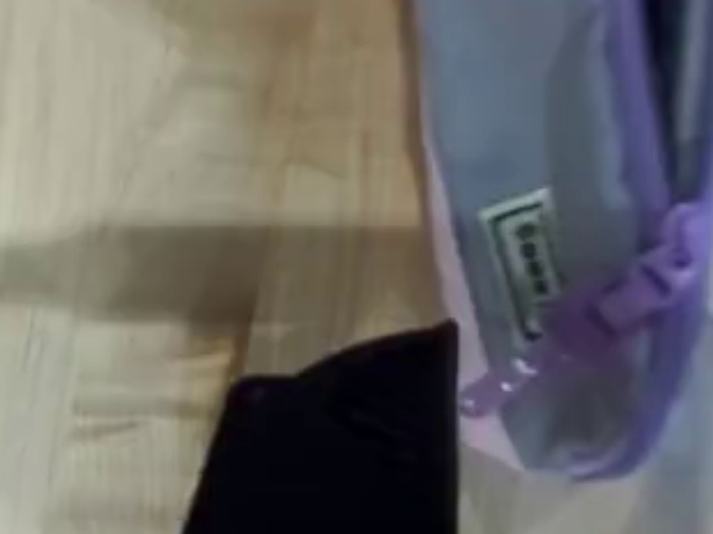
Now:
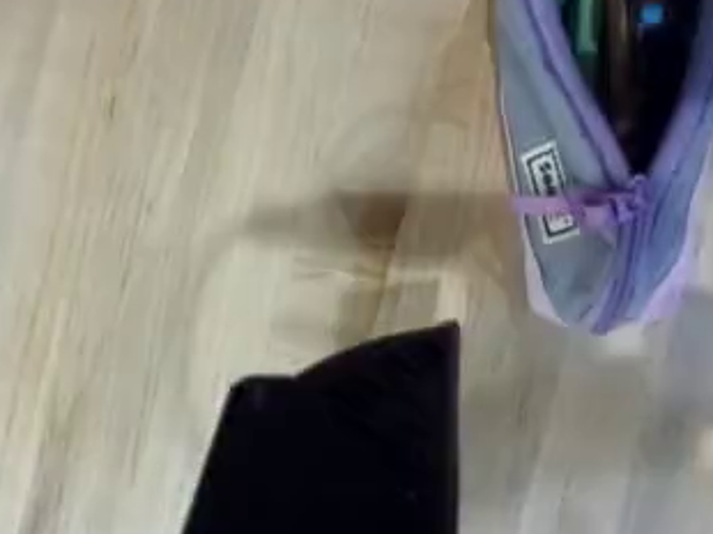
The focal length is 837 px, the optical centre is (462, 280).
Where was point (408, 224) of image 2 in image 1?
[264, 328]
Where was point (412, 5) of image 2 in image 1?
out of view
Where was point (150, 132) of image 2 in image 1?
out of view
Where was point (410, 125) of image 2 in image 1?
[255, 175]
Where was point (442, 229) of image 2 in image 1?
[319, 330]
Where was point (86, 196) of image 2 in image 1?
out of view
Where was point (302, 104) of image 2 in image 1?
[73, 152]
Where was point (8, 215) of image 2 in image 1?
out of view
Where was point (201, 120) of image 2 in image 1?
out of view
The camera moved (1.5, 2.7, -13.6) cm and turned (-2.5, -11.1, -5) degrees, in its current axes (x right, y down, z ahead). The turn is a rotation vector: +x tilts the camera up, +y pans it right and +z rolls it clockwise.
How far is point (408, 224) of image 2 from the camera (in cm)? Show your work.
In image 1: (264, 328)
Lens distortion: small
Corrected for the turn = (264, 328) rotated by (2.5, 11.1, 5) degrees = (428, 281)
Shift in y = 281 - 224 = 57 px
Pixels from centre = 281 - 280 = 1 px
Depth = (focal length * move down - pixels from centre * move ahead) / shift = (837 * 2.7 - 1 * (-13.6)) / 57 = (2259.9 - (-13.6)) / 57 = 2273.5 / 57 = 39.9 cm
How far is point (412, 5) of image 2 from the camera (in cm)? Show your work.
In image 1: out of view, so can't triangulate
Depth by eye ≈ 39.7 cm
